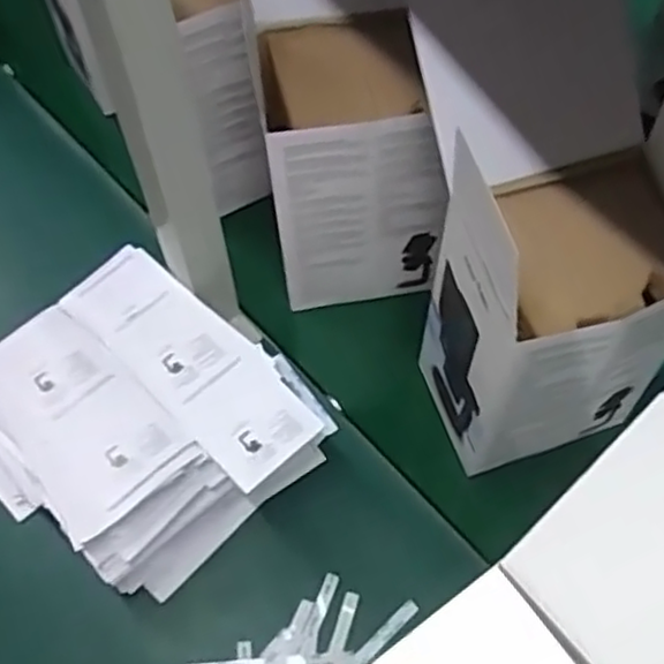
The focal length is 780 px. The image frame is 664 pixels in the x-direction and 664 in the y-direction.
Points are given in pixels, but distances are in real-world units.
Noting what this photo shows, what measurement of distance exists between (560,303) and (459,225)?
0.080m

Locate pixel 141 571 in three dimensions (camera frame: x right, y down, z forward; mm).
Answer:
(-140, 177, 591)

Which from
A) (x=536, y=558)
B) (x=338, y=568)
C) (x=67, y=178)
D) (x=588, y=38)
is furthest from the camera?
(x=67, y=178)

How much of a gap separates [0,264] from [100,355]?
0.976ft

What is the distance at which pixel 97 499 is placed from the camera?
55.6 centimetres

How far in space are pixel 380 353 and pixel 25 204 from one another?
42.1 centimetres

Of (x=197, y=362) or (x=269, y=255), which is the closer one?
(x=197, y=362)

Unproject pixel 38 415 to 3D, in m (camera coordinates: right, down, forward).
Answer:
(-0.218, 0.062, 0.603)

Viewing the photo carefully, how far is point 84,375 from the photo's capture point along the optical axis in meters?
0.615

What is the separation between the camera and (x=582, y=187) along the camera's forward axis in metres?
0.501

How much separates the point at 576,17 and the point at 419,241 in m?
0.217

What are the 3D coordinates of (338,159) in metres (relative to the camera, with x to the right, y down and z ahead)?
(0.005, -0.123, 0.558)

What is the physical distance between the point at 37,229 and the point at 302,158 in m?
0.424

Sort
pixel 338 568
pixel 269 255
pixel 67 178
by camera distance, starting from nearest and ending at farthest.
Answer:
pixel 338 568, pixel 269 255, pixel 67 178

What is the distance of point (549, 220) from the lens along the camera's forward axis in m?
0.497

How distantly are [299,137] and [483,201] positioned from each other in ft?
0.480

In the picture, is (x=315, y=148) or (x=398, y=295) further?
(x=398, y=295)

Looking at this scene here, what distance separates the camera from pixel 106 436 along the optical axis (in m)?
0.581

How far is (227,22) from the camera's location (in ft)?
1.970

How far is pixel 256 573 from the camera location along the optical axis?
602 mm

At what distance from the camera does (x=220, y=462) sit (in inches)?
22.19

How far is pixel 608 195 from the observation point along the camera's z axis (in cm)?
50.0

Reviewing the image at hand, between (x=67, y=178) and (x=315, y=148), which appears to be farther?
(x=67, y=178)
